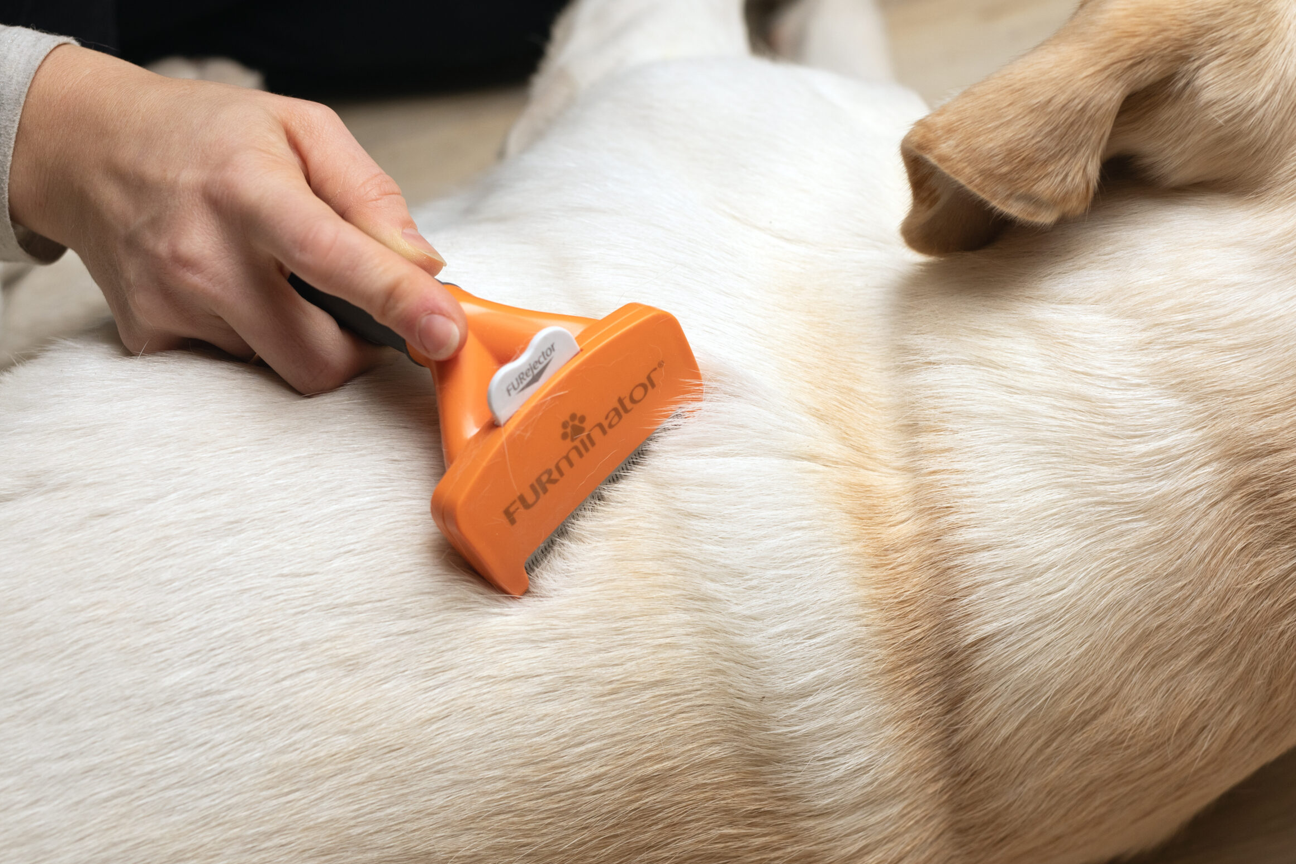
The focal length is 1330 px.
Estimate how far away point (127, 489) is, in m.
0.359
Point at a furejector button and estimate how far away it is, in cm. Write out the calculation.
Pixel: (530, 371)
Opposite edges: (491, 409), (569, 332)
Span in the image = sqrt((569 - 491)^2 + (409 - 332)^2) = 110 px
Actual span: about 2.8 cm
Depth = focal length * actual span / span in the image = 1330 * 2.8 / 110 = 33.9 cm
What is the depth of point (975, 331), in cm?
38.2
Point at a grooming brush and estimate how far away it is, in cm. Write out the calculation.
Pixel: (536, 417)
Opposite edges: (433, 494), (683, 333)
Span in the image = sqrt((683 - 433)^2 + (494 - 333)^2) = 297 px
Actual span: about 7.6 cm
Depth = focal length * actual span / span in the image = 1330 * 7.6 / 297 = 34.0 cm
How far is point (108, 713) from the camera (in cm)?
33.6
